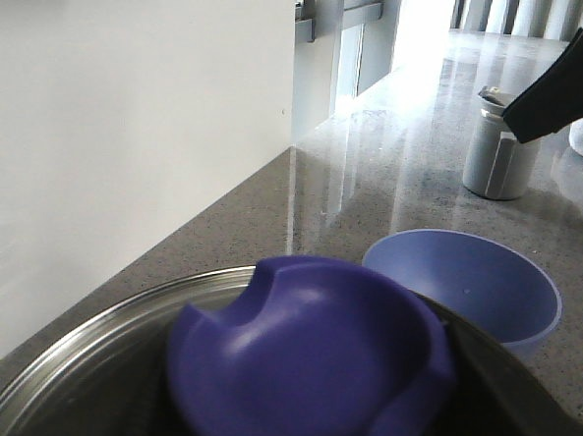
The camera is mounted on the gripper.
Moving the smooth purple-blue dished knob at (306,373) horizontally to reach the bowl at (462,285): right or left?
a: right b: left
a

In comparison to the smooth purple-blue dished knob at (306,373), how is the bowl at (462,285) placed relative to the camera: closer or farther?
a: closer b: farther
b

